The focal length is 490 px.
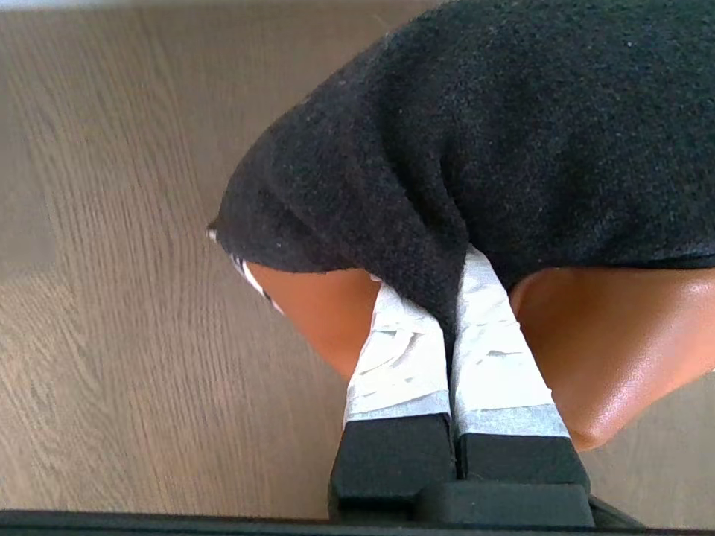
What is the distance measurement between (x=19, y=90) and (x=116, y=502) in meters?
0.381

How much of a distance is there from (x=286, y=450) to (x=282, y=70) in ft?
1.297

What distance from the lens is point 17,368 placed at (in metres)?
0.435

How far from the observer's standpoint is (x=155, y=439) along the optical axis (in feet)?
1.589

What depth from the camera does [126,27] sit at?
16.73 inches

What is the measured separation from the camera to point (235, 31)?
455mm

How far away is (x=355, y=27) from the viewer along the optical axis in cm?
49.0

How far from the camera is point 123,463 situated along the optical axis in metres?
0.478

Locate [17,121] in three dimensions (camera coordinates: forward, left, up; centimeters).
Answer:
(40.9, 27.4, 11.9)

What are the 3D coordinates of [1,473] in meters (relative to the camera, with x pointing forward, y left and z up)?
(0.444, 0.314, -0.182)

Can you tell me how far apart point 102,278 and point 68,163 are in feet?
0.335

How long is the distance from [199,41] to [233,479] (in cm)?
43.5

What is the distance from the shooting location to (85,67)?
0.419 m

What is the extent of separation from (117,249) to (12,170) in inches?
3.89

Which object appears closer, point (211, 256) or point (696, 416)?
point (211, 256)

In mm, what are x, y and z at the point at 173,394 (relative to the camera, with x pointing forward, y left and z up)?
(482, 179, -124)

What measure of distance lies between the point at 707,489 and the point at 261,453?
802 mm

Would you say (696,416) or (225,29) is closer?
(225,29)

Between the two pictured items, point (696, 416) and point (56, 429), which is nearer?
point (56, 429)

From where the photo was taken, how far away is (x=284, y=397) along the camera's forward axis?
20.57 inches

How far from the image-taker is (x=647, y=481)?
747mm
